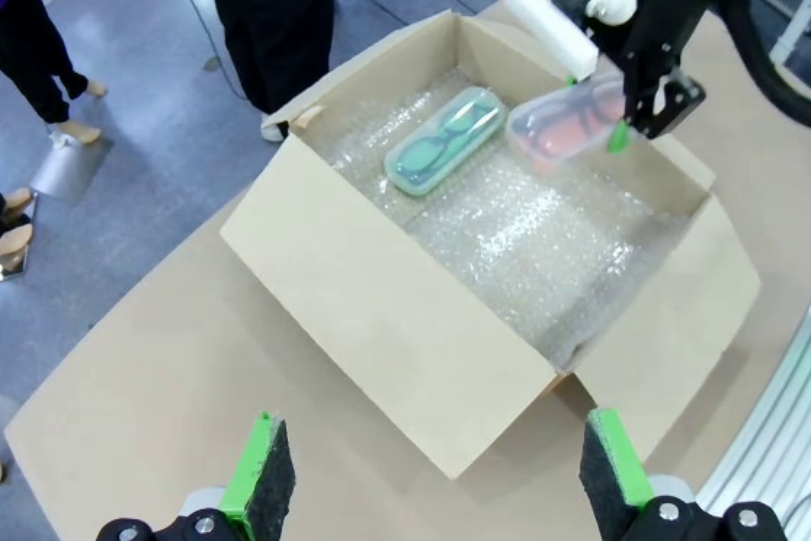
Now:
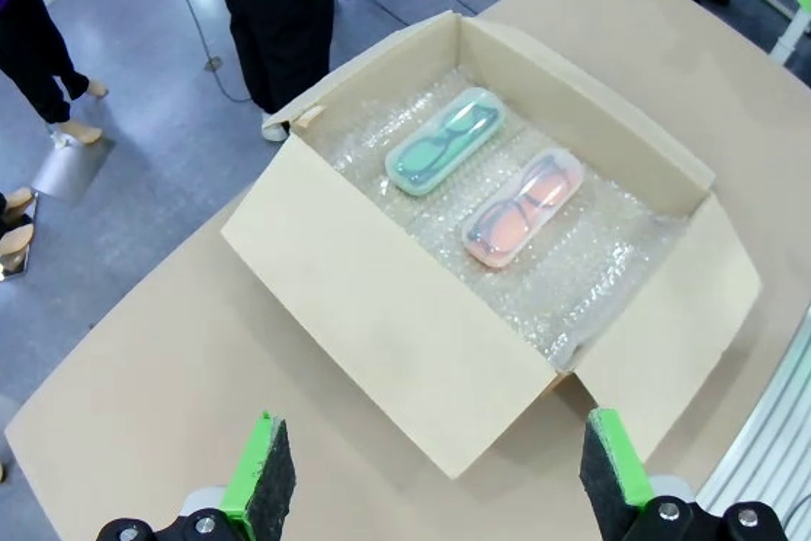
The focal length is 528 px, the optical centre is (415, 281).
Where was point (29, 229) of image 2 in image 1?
[28, 228]
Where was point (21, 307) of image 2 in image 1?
[20, 307]
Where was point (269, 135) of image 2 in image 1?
[268, 135]
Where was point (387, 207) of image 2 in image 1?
[385, 207]
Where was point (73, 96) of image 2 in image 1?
[72, 96]
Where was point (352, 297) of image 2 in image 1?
[351, 297]
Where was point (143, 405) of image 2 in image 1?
[142, 405]
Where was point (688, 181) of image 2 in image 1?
[688, 181]
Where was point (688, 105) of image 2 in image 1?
hidden
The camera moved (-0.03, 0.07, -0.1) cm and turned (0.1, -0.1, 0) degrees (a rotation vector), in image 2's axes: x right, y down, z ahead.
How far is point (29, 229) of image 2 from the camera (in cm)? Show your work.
Match in image 1: (28, 228)
Lens distortion: too large to triangulate
Depth by eye ≈ 158.3 cm
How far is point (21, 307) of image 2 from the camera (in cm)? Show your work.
Match in image 1: (20, 307)
Lens distortion: too large to triangulate
Depth by eye ≈ 151.6 cm
